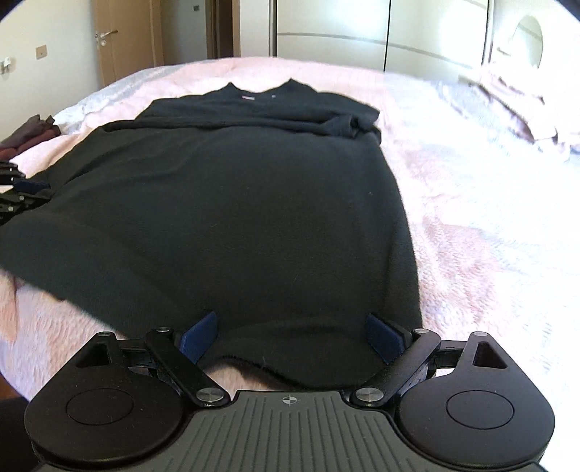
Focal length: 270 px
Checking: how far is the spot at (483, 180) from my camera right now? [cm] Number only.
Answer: 29.5
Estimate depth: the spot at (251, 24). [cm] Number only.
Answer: 152.8
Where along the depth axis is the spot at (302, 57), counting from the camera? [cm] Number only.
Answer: 167.8
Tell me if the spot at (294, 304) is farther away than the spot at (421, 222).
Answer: no
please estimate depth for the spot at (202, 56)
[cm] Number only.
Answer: 229.3
